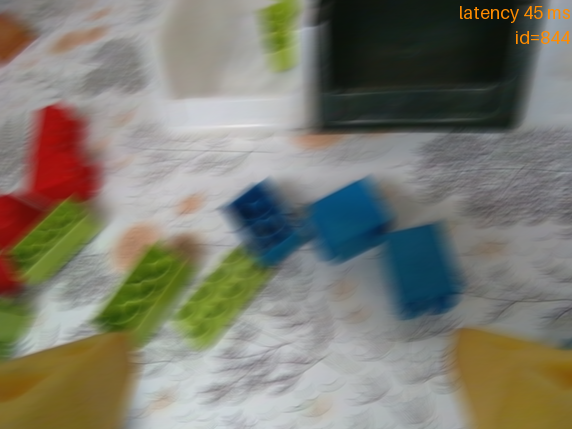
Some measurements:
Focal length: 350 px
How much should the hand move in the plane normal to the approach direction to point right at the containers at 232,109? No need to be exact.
4cm to the left, 3cm up
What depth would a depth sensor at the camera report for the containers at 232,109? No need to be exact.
around 25cm
